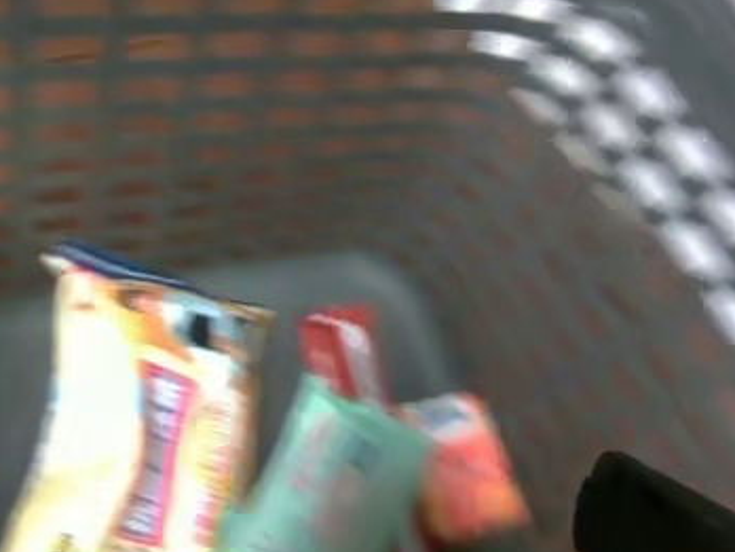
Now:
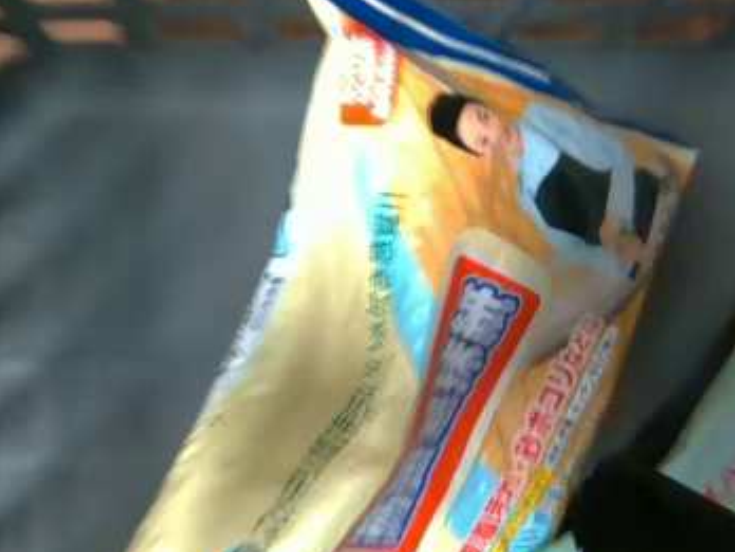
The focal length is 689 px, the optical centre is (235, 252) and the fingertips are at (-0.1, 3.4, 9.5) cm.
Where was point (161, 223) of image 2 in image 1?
out of view
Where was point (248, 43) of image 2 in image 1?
[21, 292]
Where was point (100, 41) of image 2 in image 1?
out of view
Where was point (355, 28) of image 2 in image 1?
[76, 267]
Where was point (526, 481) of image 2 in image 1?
[220, 487]
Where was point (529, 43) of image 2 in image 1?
[174, 268]
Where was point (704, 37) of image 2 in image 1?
[265, 255]
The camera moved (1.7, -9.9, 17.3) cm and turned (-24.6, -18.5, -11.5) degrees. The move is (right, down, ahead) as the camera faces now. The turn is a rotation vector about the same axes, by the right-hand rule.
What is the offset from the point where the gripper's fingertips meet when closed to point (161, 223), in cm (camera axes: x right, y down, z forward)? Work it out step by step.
Same point in image 1: out of view, so can't triangulate
Depth: about 23.5 cm
Right of the camera = (x - centre x) * depth / focal length = (161 - 235) * 23.5 / 689 = -2.5 cm
Down from the camera = (y - centre y) * depth / focal length = (223 - 252) * 23.5 / 689 = -1.0 cm
Offset = (right, down, depth) - fingertips = (-2.5, -1.0, 23.5) - (-0.1, 3.4, 9.5) = (-2.4, -4.4, 14.0) cm
Between the fingers? no
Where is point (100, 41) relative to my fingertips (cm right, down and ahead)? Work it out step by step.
Same point in image 1: out of view, so can't triangulate
Depth: about 22.0 cm
Right of the camera = (x - centre x) * depth / focal length = (100 - 235) * 22.0 / 689 = -4.3 cm
Down from the camera = (y - centre y) * depth / focal length = (41 - 252) * 22.0 / 689 = -6.7 cm
Offset = (right, down, depth) - fingertips = (-4.3, -6.7, 22.0) - (-0.1, 3.4, 9.5) = (-4.2, -10.1, 12.5) cm
Between the fingers? no
